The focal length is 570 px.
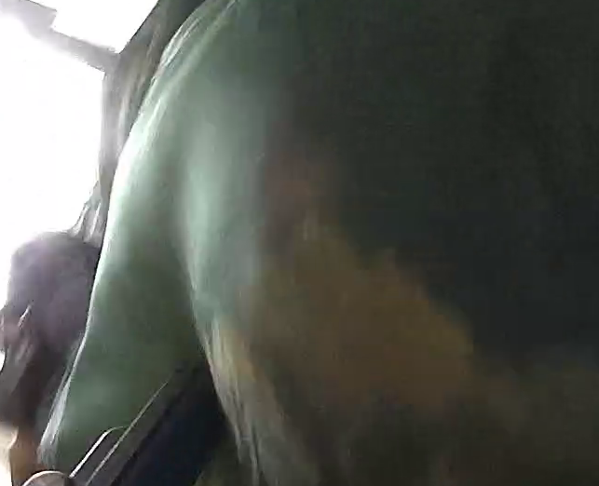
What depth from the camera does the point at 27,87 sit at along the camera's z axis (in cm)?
255.6

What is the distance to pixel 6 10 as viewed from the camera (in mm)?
2429

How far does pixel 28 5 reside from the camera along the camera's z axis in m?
2.471

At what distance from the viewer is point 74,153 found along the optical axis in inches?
105.94

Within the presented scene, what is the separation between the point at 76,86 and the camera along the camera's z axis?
2669mm

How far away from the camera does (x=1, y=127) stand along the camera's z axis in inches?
99.75

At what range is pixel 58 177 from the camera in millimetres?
2660

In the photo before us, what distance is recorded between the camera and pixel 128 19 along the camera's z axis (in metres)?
2.675

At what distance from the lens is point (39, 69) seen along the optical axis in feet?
8.425
